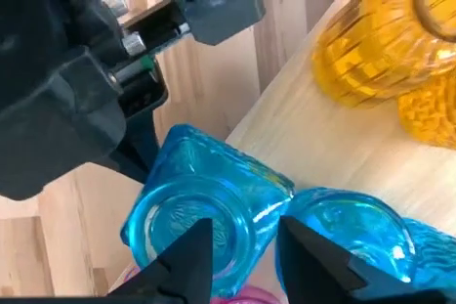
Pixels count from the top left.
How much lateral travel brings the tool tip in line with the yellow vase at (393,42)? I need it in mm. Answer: 66 mm to the right
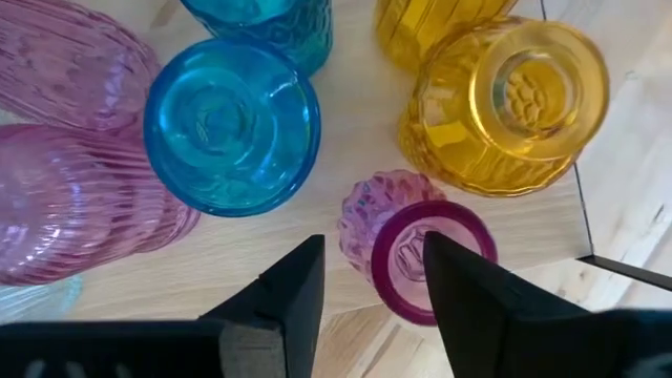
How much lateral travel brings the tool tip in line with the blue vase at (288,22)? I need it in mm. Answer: 32 mm to the left
